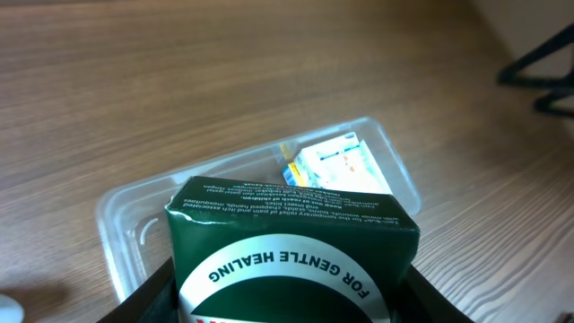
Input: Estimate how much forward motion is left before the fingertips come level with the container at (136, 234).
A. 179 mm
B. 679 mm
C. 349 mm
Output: A.
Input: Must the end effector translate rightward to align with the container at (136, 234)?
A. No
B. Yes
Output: A.
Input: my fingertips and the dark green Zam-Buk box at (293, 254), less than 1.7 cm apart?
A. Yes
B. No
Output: B.
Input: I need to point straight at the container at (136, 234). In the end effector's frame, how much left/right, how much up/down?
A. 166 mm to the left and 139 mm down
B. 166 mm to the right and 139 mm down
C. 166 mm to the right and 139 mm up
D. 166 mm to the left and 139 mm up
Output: A.
